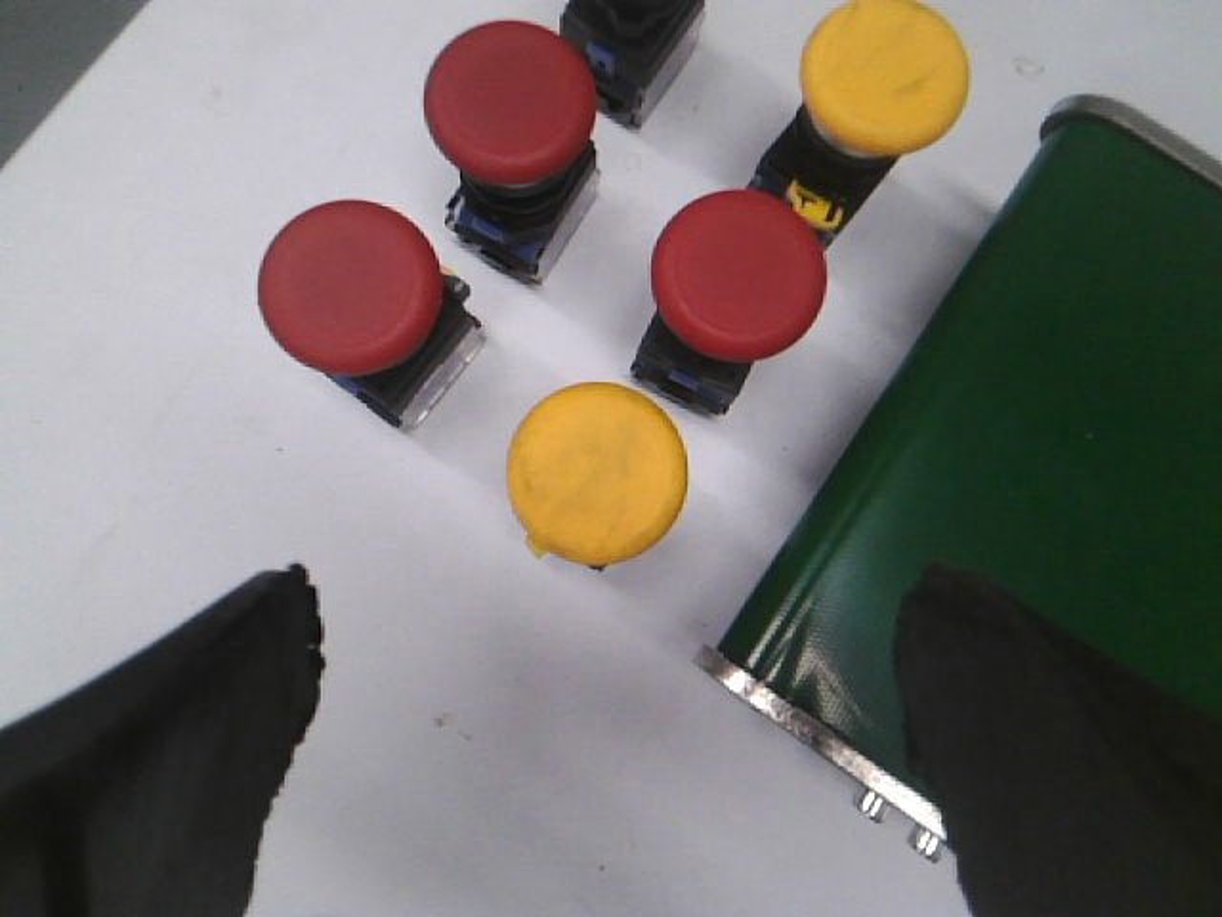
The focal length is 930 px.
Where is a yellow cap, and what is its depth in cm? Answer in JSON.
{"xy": [596, 453], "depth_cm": 19.3}
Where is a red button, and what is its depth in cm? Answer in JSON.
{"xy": [510, 104], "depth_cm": 20.6}
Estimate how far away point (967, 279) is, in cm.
21.5
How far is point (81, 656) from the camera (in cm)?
25.5
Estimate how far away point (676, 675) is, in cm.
26.0
